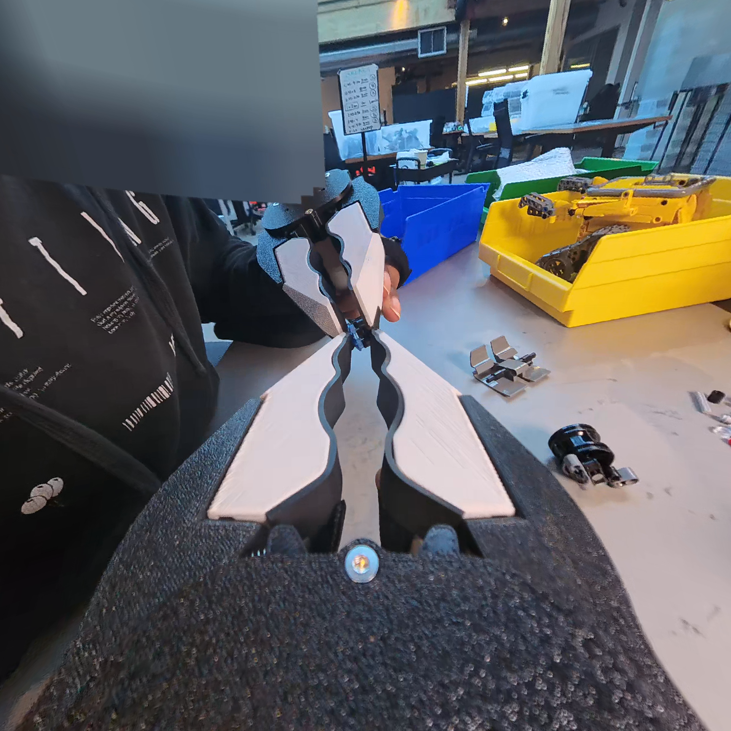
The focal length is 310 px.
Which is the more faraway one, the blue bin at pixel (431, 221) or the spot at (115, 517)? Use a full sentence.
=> Checking the blue bin at pixel (431, 221) against the spot at (115, 517), the farther from the camera turns out to be the blue bin at pixel (431, 221).
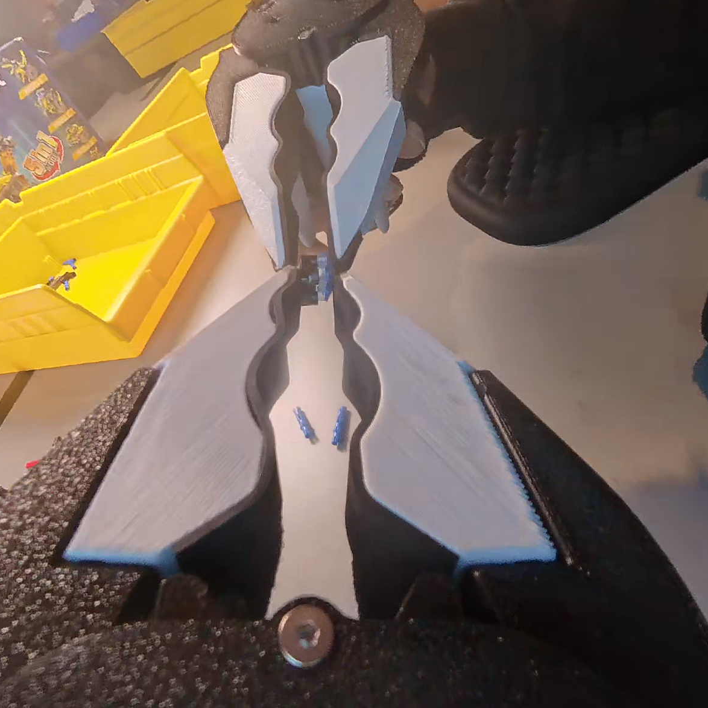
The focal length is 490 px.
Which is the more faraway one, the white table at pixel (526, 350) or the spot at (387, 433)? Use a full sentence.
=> Checking the white table at pixel (526, 350) against the spot at (387, 433), the farther from the camera turns out to be the white table at pixel (526, 350).
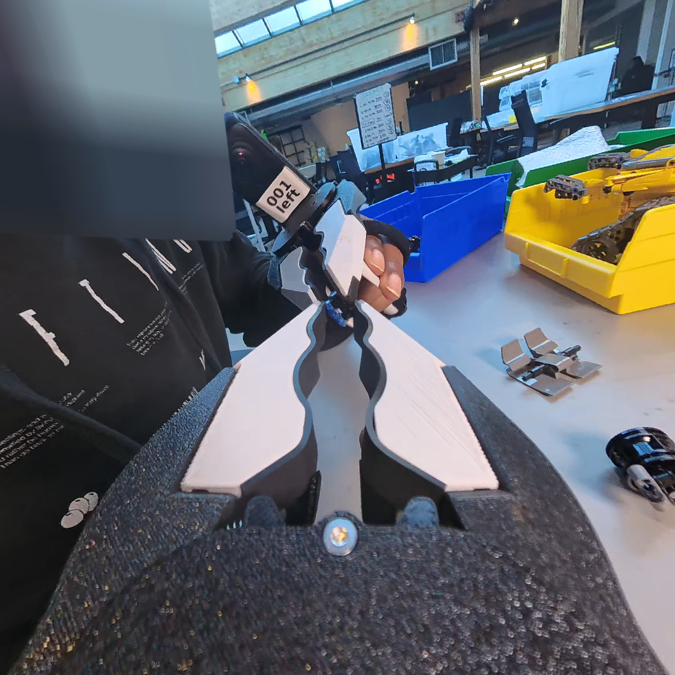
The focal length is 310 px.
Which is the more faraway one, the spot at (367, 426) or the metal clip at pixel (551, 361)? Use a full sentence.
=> Checking the spot at (367, 426) against the metal clip at pixel (551, 361), the farther from the camera turns out to be the metal clip at pixel (551, 361).
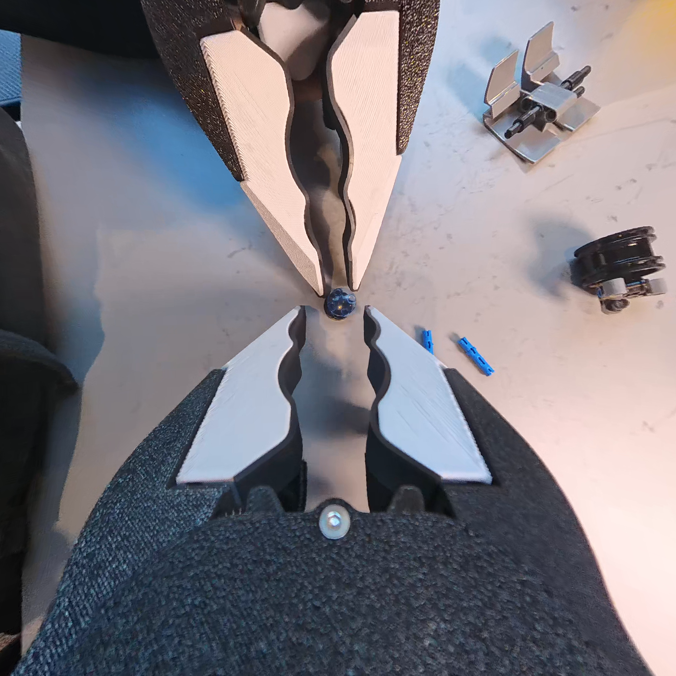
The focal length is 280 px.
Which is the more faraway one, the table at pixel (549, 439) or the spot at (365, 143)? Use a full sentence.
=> Checking the table at pixel (549, 439) against the spot at (365, 143), the farther from the camera turns out to be the table at pixel (549, 439).
